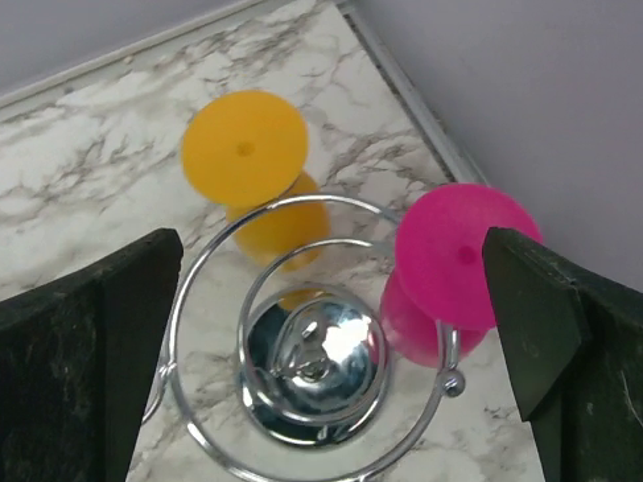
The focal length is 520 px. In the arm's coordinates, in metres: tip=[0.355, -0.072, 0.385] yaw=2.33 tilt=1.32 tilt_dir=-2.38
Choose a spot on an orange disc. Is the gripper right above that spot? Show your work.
Orange disc: pixel (244, 144)
Spot straight below the gripper: (345, 358)
Error right in the image ≈ -0.056 m
Error up in the image ≈ 0.100 m
Image right, in the arm's axes = (cos(yaw), sin(yaw)) = (cos(2.33), sin(2.33)) = (-0.688, 0.725)
Image up, in the arm's axes = (-sin(yaw), cos(yaw)) = (-0.725, -0.688)
Move = error right × image right + error up × image up = -0.056 × (-0.688, 0.725) + 0.100 × (-0.725, -0.688) = (-0.034, -0.109) m
Target = tip + move = (0.355, -0.072) + (-0.034, -0.109) = (0.321, -0.181) m
Length of the move = √((-0.034)² + (-0.109)²) = 0.114 m
Lined up (within 0.02 m)? 0.114 ≥ 0.02, so no
